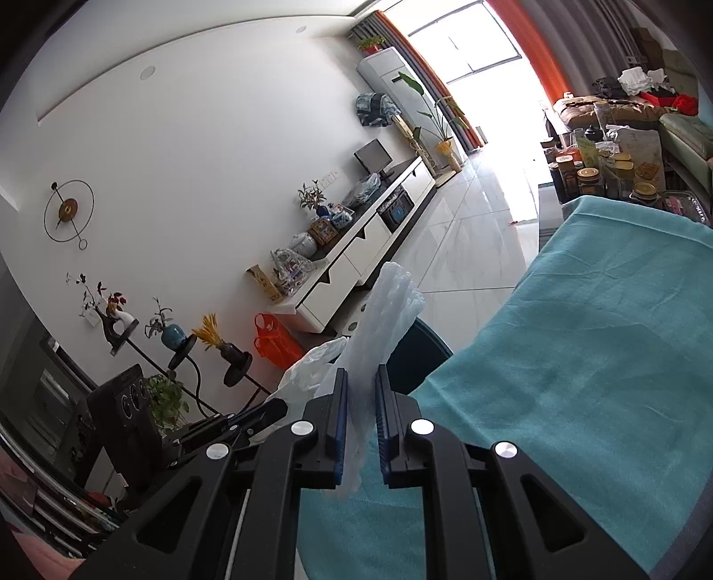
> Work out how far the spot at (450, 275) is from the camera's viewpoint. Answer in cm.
140.1 cm
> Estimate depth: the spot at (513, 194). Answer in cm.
157.8 cm
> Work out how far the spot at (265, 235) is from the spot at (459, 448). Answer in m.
1.811 m
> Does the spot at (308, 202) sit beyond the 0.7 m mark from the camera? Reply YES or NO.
YES
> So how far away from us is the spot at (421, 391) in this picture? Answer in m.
0.181 m
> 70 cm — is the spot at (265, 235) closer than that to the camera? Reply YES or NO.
NO
